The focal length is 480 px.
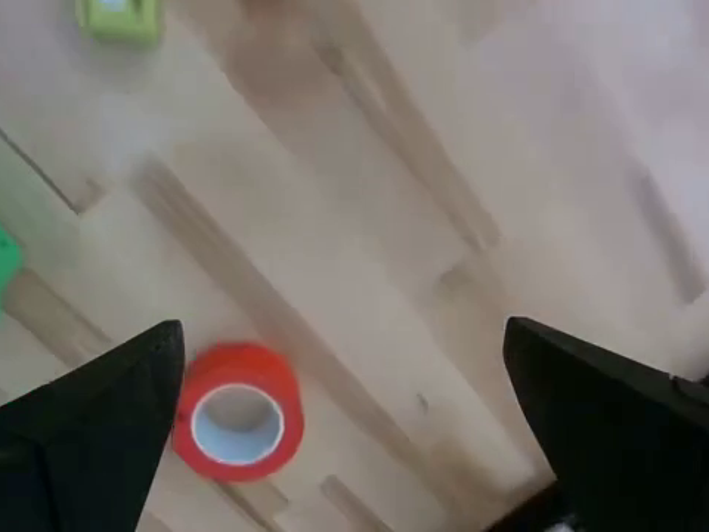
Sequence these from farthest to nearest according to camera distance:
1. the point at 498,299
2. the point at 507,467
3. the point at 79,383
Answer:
the point at 507,467 > the point at 498,299 > the point at 79,383

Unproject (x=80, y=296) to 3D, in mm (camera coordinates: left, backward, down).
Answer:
(131, -218, 14)

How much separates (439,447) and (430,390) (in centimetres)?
3.9

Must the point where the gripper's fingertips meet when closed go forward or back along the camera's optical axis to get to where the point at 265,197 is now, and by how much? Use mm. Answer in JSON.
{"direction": "forward", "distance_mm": 113}

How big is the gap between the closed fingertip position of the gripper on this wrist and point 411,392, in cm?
17.3

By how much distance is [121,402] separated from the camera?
0.072 metres

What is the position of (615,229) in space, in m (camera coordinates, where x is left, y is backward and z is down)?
(-0.137, -0.264, -0.019)

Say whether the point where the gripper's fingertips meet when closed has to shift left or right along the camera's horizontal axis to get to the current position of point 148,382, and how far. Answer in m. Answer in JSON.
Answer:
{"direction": "left", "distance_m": 0.038}

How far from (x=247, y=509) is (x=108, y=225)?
0.182m

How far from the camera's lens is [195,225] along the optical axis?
0.723ft

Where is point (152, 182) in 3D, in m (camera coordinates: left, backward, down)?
(0.092, -0.210, -0.038)

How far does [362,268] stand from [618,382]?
0.169 m

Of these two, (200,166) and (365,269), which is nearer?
(200,166)

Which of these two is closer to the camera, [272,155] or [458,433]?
[272,155]

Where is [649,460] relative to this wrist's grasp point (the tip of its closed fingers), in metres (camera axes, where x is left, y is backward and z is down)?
(-0.042, 0.036, 0.010)

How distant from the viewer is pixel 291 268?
0.236m

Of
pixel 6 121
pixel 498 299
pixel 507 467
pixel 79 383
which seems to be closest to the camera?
pixel 79 383

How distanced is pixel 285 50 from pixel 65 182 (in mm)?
113

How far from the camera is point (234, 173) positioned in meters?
0.217

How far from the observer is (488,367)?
27.6 cm

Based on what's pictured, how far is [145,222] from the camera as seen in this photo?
21.5 cm

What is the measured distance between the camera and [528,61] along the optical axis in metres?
0.227

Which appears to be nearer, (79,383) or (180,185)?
(79,383)

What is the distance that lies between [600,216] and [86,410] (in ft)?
0.854

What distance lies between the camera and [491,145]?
0.236 metres

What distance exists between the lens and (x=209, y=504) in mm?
271
